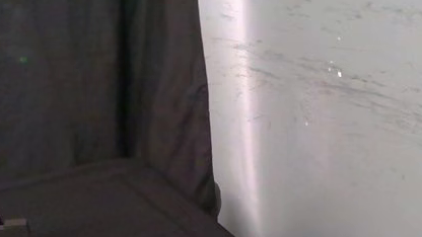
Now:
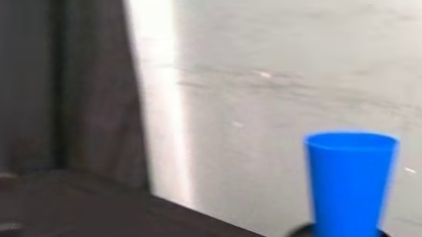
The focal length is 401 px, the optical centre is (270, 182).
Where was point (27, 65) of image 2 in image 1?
[93, 56]
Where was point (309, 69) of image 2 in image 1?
[389, 76]
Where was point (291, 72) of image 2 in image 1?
[368, 76]
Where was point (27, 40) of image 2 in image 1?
[93, 30]
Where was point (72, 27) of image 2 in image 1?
[140, 12]
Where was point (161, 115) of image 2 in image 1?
[232, 99]
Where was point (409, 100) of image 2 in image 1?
out of view
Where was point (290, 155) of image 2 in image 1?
[358, 169]
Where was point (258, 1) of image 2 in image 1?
out of view
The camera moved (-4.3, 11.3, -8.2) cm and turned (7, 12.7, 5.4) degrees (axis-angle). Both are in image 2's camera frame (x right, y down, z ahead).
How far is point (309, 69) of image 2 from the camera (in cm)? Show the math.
Same point in image 1: (389, 76)
Lens distortion: small
Corrected for the turn = (389, 76) rotated by (-7, -12.7, -5.4) degrees = (288, 124)
Parallax in y = 124 − 69 = 55 px
Pixels from centre = 124 − 182 = -58 px
Depth = (focal length × move down − pixels from centre × move ahead) / parallax = (401 × 11.3 − (-58) × (-8.2)) / 55 = (4531.3 − 475.6) / 55 = 4055.7 / 55 = 73.7 cm
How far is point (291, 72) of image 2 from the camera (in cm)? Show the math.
Same point in image 1: (368, 76)
Lens distortion: small
Corrected for the turn = (368, 76) rotated by (-7, -12.7, -5.4) degrees = (268, 125)
Parallax in y = 125 − 72 = 53 px
Pixels from centre = 125 − 182 = -57 px
Depth = (focal length × move down − pixels from centre × move ahead) / parallax = (401 × 11.3 − (-57) × (-8.2)) / 53 = (4531.3 − 467.4) / 53 = 4063.9 / 53 = 76.7 cm
